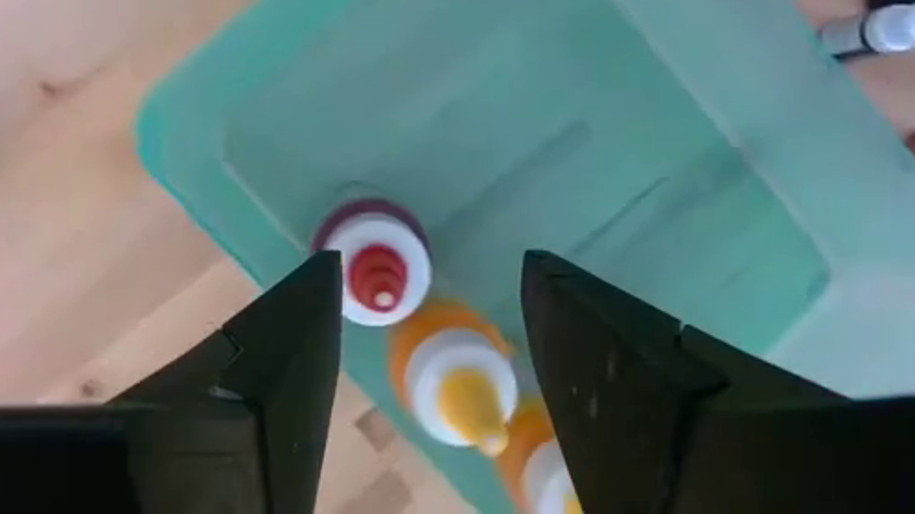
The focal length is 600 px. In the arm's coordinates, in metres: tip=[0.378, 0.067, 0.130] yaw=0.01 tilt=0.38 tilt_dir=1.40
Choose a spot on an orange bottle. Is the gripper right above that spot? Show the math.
Orange bottle: at (453, 376)
Spot straight below the gripper: (417, 259)
Offset right in the image ≈ 0.010 m
Offset up in the image ≈ -0.030 m
Image right, in the arm's axes = (cos(yaw), sin(yaw)) = (cos(0.01), sin(0.01)) = (1.000, 0.010)
Image up, in the arm's axes = (-sin(yaw), cos(yaw)) = (-0.010, 1.000)
Move = offset right × image right + offset up × image up = 0.010 × (1.000, 0.010) + (-0.030) × (-0.010, 1.000) = (0.010, -0.030) m
Goal = tip + move = (0.378, 0.067) + (0.010, -0.030) = (0.388, 0.037) m
Length of the move = √(0.010² + (-0.030)²) = 0.032 m
Lined up (within 0.02 m)? 0.032 ≥ 0.02, so no
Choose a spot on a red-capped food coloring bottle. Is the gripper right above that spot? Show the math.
Red-capped food coloring bottle: at (372, 229)
Spot straight below the gripper: (417, 259)
Offset right in the image ≈ -0.011 m
Offset up in the image ≈ 0.007 m
Image right, in the arm's axes = (cos(yaw), sin(yaw)) = (cos(0.01), sin(0.01)) = (1.000, 0.010)
Image up, in the arm's axes = (-sin(yaw), cos(yaw)) = (-0.010, 1.000)
Move = offset right × image right + offset up × image up = -0.011 × (1.000, 0.010) + 0.007 × (-0.010, 1.000) = (-0.011, 0.007) m
Goal = tip + move = (0.378, 0.067) + (-0.011, 0.007) = (0.367, 0.074) m
Length of the move = √((-0.011)² + 0.007²) = 0.013 m
Lined up (within 0.02 m)? 0.013 < 0.02, so yes
